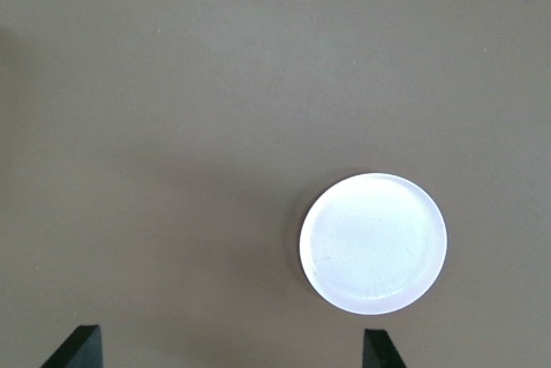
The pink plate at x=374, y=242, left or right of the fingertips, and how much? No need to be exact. Around 15 centimetres to the right.
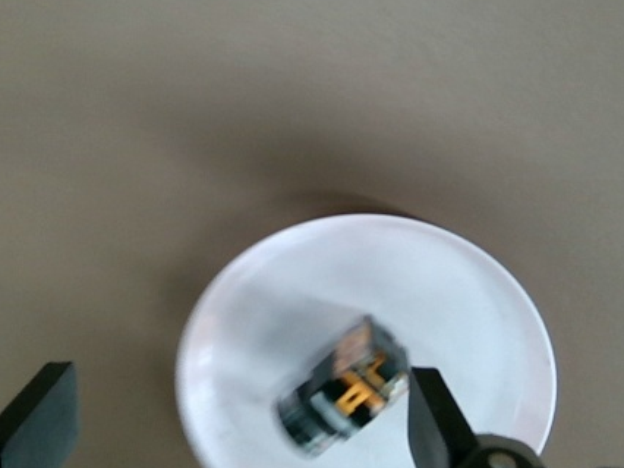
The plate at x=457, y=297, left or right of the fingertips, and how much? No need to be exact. Around 10 centimetres to the right.
